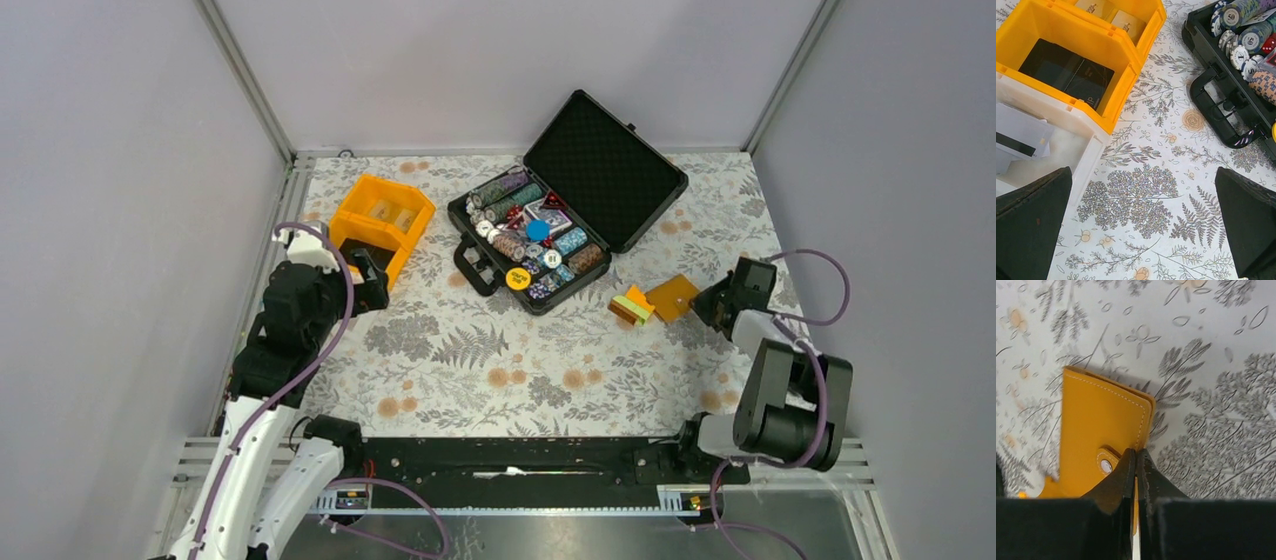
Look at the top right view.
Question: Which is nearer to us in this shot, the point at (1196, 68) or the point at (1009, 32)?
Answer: That's the point at (1009, 32).

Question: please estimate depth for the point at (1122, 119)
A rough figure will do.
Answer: I'd say 397 mm.

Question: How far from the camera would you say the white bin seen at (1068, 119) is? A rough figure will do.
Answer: I'd estimate 329 mm.

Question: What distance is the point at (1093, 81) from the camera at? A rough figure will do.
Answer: The camera is 397 mm from the point at (1093, 81).

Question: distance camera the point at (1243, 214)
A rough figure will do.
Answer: 107 mm from the camera.

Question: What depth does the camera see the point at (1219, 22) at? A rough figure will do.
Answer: Somewhere near 420 mm.

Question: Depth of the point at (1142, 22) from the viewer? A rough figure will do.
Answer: The camera is 445 mm from the point at (1142, 22).

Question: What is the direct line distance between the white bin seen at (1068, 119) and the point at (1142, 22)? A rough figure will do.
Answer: Just about 238 mm.

